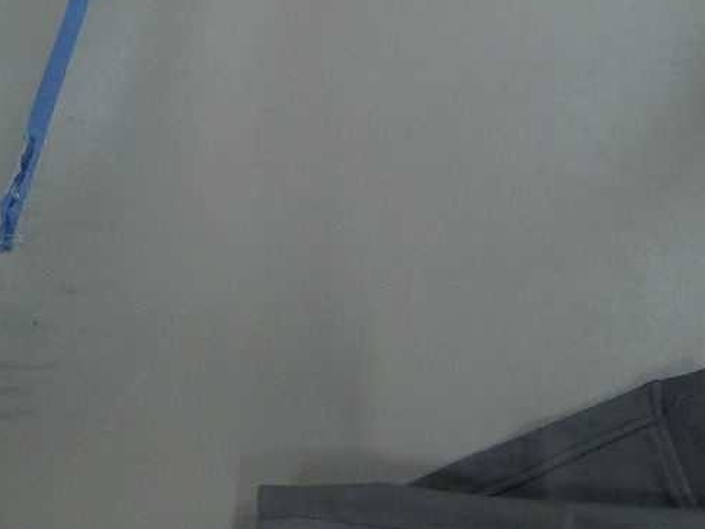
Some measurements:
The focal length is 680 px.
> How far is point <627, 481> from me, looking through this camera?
Roughly 25.1 cm
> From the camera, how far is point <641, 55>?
Roughly 32.2 cm
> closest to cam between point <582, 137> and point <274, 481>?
Point <274, 481>
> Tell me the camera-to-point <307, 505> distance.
Roughly 24.3 cm
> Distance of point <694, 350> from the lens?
Roughly 27.1 cm
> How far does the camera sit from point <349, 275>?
Roughly 27.8 cm
